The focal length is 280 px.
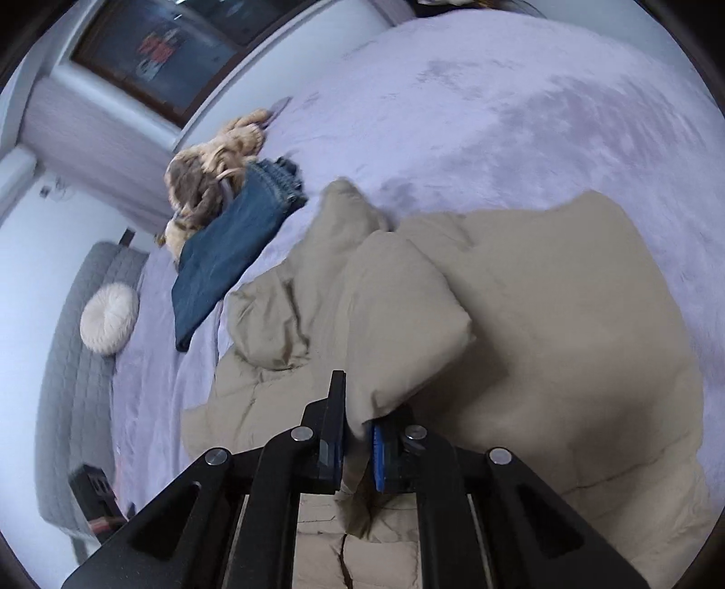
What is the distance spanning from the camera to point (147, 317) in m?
0.944

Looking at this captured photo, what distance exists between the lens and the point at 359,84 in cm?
58.4

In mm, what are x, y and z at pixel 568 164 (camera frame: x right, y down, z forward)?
(205, -137, 179)

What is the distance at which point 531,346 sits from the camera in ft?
0.436

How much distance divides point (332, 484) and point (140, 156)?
220.5 centimetres

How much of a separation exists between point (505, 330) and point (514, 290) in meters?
0.027

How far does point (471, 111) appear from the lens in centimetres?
29.0

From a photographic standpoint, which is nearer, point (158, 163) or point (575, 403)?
point (575, 403)

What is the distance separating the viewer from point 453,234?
19.9 centimetres

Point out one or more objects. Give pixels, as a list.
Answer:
- dark framed panel (159, 50)

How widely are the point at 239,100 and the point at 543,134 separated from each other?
1.773 meters

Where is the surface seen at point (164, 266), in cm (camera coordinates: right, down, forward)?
(-91.8, -20.0, 110.9)

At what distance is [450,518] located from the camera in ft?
0.149

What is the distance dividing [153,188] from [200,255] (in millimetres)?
1658

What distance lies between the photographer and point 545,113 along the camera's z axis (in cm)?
20.6

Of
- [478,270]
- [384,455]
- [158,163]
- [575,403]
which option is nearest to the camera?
[384,455]

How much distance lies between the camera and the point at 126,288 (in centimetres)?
104.4

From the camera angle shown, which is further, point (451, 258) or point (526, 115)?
point (526, 115)
